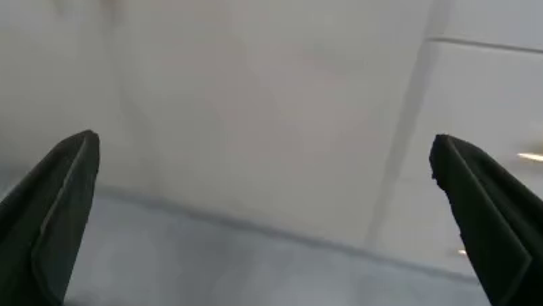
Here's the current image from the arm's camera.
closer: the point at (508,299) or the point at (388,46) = The point at (508,299).
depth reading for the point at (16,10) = 605 mm.
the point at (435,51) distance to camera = 524 mm.
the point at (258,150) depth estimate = 752 mm.
